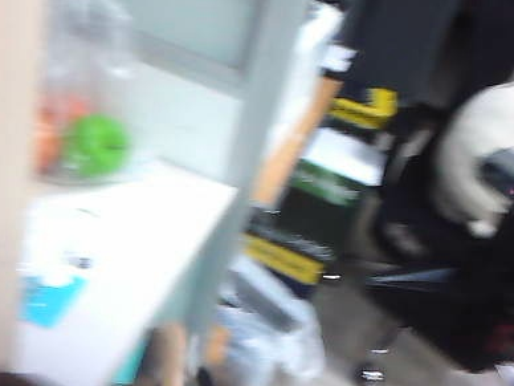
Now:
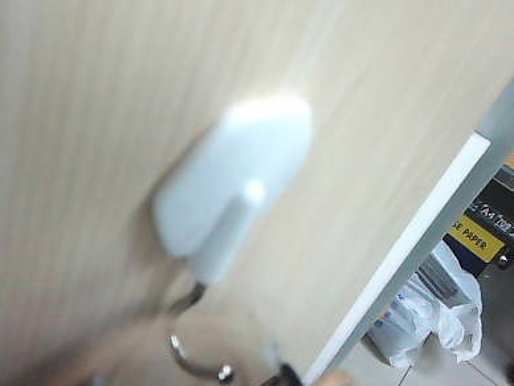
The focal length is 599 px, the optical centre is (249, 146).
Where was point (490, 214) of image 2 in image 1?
[300, 242]
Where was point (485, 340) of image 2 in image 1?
[328, 354]
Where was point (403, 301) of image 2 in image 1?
[243, 341]
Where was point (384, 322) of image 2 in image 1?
[230, 367]
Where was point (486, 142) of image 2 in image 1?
[234, 189]
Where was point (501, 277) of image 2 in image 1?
[331, 294]
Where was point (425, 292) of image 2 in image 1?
[263, 326]
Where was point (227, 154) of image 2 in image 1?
out of view
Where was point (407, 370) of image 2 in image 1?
out of view
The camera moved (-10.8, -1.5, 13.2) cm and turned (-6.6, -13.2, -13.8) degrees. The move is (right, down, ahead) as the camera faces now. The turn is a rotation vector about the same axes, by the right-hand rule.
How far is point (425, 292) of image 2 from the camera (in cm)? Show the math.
Match in image 1: (263, 326)
Lens distortion: small
Corrected for the turn = (263, 326) rotated by (6.6, 13.2, 13.8) degrees = (365, 271)
Parallax in x = 365 - 425 = -60 px
Pixels from centre = 365 - 249 = 116 px
Depth = (focal length × move right - pixels from centre × move ahead) / parallax = (599 × (-10.8) - 116 × 13.2) / (-60) = (-6469.2 - 1531.2) / (-60) = -8000.4 / (-60) = 133.3 cm
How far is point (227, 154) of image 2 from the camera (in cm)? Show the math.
Match in image 1: out of view, so can't triangulate
Depth by eye ≈ 8.7 cm
